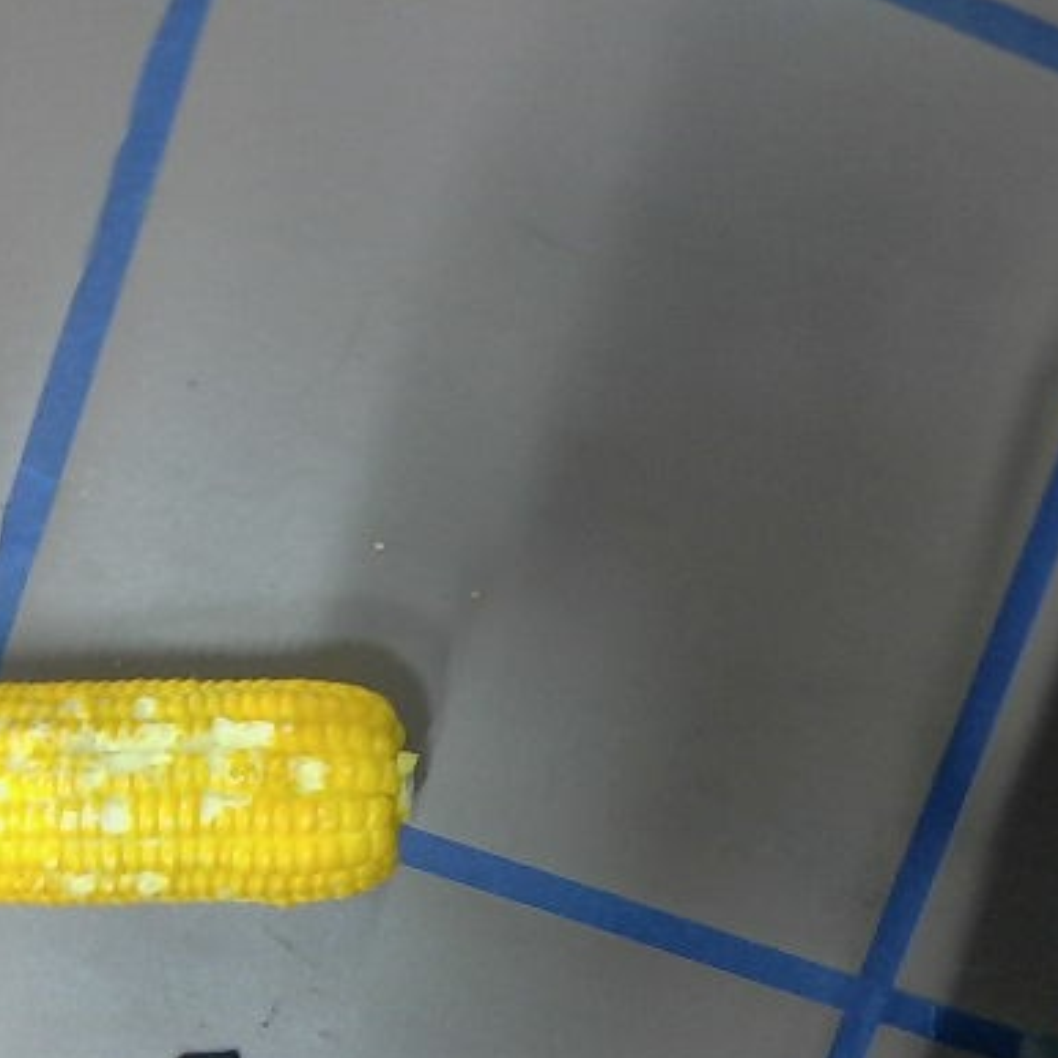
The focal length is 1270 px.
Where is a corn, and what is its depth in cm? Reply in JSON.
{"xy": [53, 790], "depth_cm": 26.8}
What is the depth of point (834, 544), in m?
0.32
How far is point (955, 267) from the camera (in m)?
0.31
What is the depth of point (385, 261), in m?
0.30
